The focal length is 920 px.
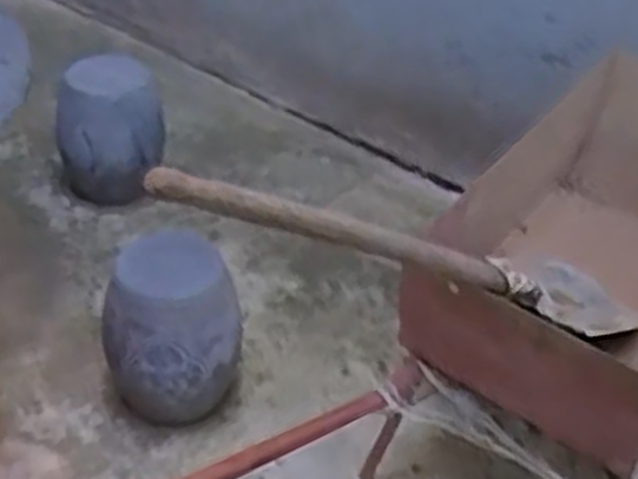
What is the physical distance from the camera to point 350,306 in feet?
7.03

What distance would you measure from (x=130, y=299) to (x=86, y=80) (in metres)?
0.73

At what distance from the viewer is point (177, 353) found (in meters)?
1.68

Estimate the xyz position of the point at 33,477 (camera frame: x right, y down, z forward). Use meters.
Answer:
(-0.542, 0.451, 1.736)

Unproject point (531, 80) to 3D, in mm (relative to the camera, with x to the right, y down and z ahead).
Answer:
(488, -365, 2145)

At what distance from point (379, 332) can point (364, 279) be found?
221 mm

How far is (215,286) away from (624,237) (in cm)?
73.8

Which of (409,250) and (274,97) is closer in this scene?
(409,250)

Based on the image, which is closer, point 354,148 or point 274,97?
point 354,148

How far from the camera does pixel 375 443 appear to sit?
1.73m

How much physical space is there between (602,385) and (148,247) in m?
0.89

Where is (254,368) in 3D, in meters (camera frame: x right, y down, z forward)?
(-0.141, 0.280, 2.000)

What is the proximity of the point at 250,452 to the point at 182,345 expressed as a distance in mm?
434

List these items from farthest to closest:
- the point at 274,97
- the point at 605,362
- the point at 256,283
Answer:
the point at 274,97
the point at 256,283
the point at 605,362

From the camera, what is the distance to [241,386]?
193.7 centimetres

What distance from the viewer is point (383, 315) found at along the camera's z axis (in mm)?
2080

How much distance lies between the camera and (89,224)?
2.33 metres

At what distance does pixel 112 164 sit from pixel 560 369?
1.34m

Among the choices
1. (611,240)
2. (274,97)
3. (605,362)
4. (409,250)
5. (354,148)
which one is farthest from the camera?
(274,97)

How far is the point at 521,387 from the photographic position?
4.511 feet

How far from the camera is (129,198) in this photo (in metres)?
2.38

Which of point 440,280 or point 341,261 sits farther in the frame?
point 341,261

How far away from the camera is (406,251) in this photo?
116.8 cm
